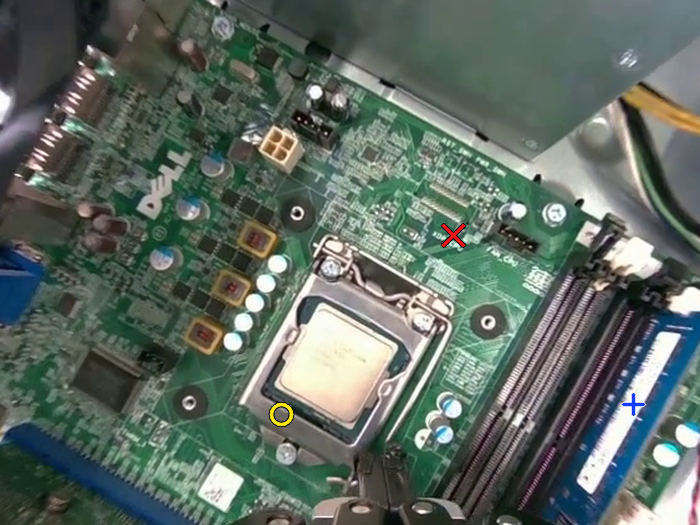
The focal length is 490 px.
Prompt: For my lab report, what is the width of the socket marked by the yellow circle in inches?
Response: 2.1 inches

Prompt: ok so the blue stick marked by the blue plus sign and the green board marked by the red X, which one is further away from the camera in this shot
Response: The green board

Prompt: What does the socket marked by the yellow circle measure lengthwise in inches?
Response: 2.9 inches

